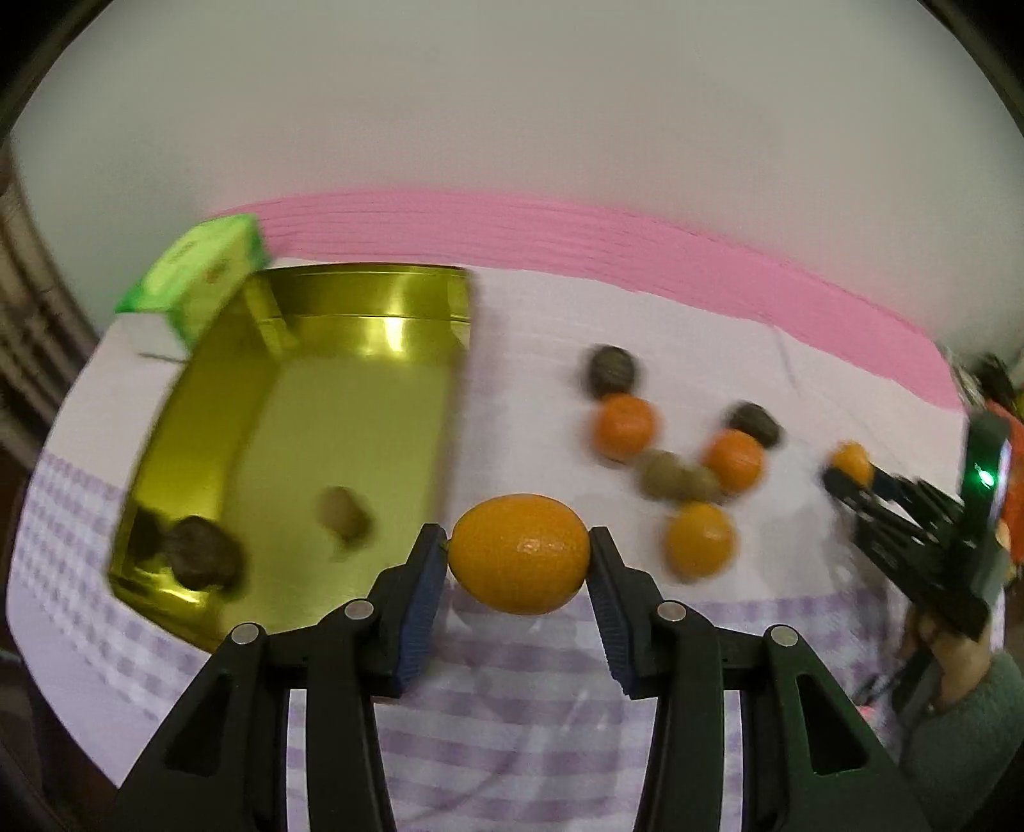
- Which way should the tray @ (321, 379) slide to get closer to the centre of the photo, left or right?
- right
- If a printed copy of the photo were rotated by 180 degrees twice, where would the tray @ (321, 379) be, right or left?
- left
